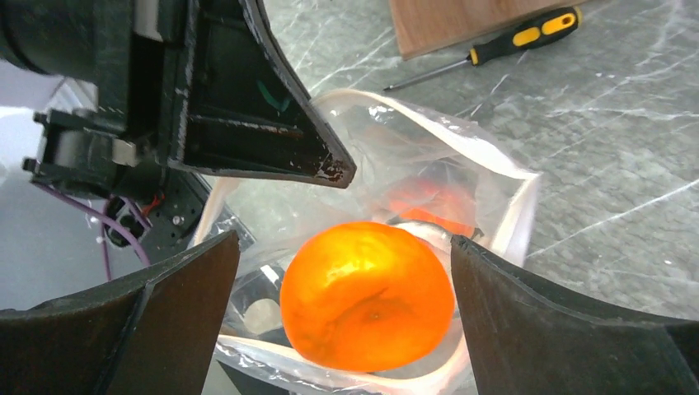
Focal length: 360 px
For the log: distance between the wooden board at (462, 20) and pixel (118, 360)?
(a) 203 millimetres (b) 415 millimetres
b
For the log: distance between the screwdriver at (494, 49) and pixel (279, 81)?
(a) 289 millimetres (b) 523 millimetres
a
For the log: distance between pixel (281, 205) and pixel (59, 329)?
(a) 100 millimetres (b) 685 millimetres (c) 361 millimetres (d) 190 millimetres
c
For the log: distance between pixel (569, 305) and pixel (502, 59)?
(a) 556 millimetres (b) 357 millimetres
b
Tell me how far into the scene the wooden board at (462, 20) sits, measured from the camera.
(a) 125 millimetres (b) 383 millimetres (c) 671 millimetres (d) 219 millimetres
b
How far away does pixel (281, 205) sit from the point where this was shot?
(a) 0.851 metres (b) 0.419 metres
b
